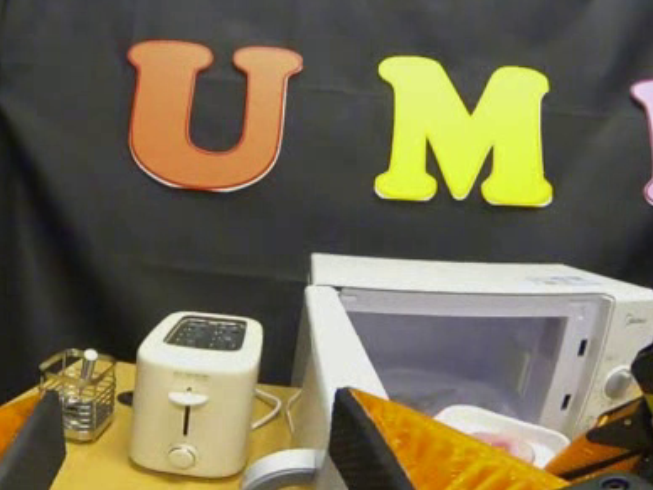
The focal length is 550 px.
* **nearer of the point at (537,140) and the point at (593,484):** the point at (593,484)
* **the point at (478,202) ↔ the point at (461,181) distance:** 0.055 m
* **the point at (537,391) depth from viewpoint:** 0.607 m
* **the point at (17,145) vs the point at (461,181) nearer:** the point at (17,145)
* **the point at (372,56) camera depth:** 0.920 m
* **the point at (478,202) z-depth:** 0.947 m
